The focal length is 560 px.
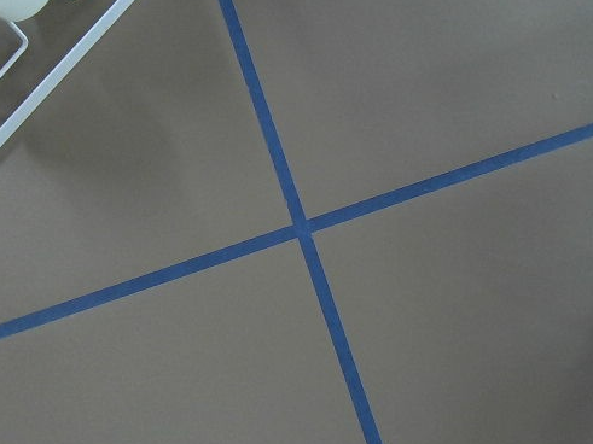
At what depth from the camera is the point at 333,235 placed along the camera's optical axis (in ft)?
1.295

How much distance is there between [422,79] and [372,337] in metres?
0.189

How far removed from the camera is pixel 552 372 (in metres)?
0.376

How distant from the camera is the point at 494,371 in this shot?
37.8 centimetres

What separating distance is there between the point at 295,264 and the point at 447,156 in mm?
134

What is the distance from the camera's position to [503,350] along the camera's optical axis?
0.380 meters

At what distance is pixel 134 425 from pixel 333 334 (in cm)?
14.7

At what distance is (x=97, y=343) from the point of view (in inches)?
15.47

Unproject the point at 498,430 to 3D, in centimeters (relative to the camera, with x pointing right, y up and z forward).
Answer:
(13.6, -14.1, 37.3)

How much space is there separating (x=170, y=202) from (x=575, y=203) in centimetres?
28.7

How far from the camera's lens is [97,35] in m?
0.417

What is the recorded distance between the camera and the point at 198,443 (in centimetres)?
38.1

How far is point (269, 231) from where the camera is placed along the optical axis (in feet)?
1.303

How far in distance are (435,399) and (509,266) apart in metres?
0.106

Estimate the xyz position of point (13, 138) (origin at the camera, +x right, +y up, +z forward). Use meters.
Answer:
(-0.203, 0.060, 0.414)

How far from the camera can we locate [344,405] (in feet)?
1.247

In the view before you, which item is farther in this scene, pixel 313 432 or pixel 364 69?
pixel 364 69

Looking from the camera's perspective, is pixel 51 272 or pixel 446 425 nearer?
pixel 446 425

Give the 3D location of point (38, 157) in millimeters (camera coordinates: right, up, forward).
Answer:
(-184, 46, 411)

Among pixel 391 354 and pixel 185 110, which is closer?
pixel 391 354

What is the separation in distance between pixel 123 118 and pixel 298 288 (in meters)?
0.176
